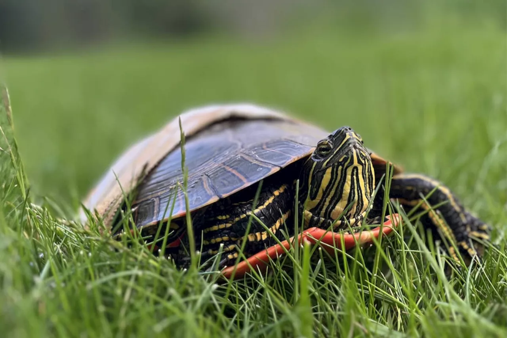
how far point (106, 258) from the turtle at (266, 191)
The distance from point (106, 258) to the turtle at (266, 191) is 6.1 cm.

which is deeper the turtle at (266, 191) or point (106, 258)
Ranking the turtle at (266, 191) and point (106, 258) by depth, the farther comes out as the turtle at (266, 191).

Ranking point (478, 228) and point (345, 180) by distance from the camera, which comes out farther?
Comparing how far point (478, 228) and point (345, 180) are from the camera, the farther is point (478, 228).

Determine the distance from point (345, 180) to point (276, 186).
From point (345, 180) to point (276, 186) it is 2.4 cm.

